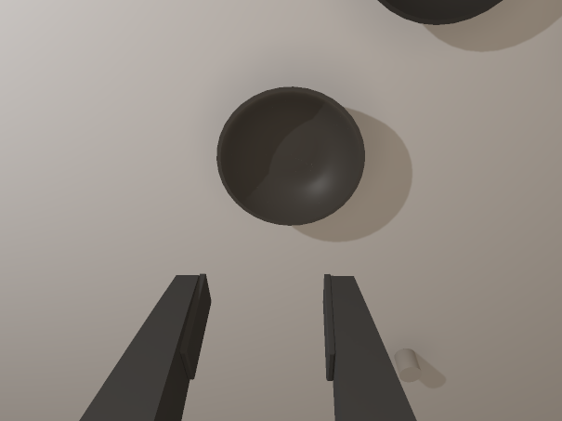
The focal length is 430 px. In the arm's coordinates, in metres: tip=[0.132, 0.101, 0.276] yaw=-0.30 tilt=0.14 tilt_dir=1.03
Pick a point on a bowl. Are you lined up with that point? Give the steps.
Bowl: at (291, 156)
Spot straight below the gripper: (279, 88)
Offset right in the image ≈ 0.007 m
Offset up in the image ≈ -0.064 m
Image right, in the arm's axes = (cos(yaw), sin(yaw)) = (cos(-0.30), sin(-0.30)) = (0.955, -0.296)
Image up, in the arm's axes = (-sin(yaw), cos(yaw)) = (0.296, 0.955)
Move = offset right × image right + offset up × image up = 0.007 × (0.955, -0.296) + (-0.064) × (0.296, 0.955) = (-0.012, -0.063) m
Goal = tip + move = (0.132, 0.101) + (-0.012, -0.063) = (0.120, 0.038) m
Length of the move = √((-0.012)² + (-0.063)²) = 0.064 m
Lined up (within 0.02 m)? 0.064 ≥ 0.02, so no
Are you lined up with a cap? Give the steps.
Cap: at (408, 365)
Spot straight below the gripper: (279, 88)
Offset right in the image ≈ 0.129 m
Offset up in the image ≈ -0.295 m
Image right, in the arm's axes = (cos(yaw), sin(yaw)) = (cos(-0.30), sin(-0.30)) = (0.955, -0.296)
Image up, in the arm's axes = (-sin(yaw), cos(yaw)) = (0.296, 0.955)
Move = offset right × image right + offset up × image up = 0.129 × (0.955, -0.296) + (-0.295) × (0.296, 0.955) = (0.036, -0.320) m
Goal = tip + move = (0.132, 0.101) + (0.036, -0.320) = (0.168, -0.219) m
Length of the move = √(0.036² + (-0.320)²) = 0.322 m
Lined up (within 0.02 m)? 0.322 ≥ 0.02, so no
